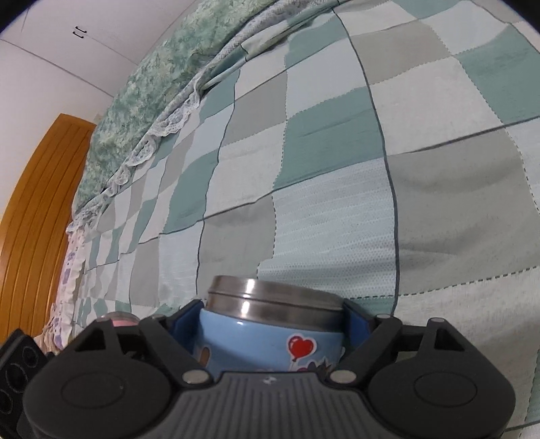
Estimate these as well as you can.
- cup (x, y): [267, 341]
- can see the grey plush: N.
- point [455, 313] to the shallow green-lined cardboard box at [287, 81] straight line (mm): No shallow green-lined cardboard box in this image.
